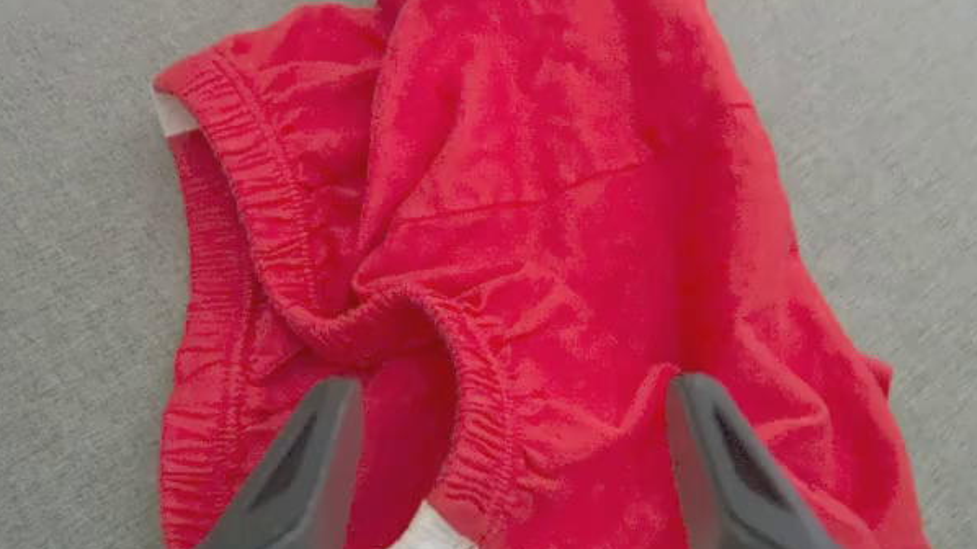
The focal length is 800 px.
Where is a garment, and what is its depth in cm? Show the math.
Pixel: (490, 216)
Opposite edges: (163, 447), (795, 239)
Size in the image = √((795 − 163)² + (447 − 239)²) = 665 px
Real size ≈ 18.4 cm
Depth = focal length × real size ÷ size in the image = 800 × 18.4 ÷ 665 = 22.1 cm
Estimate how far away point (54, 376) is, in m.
0.204
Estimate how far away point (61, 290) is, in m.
0.215
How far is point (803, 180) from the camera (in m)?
0.290
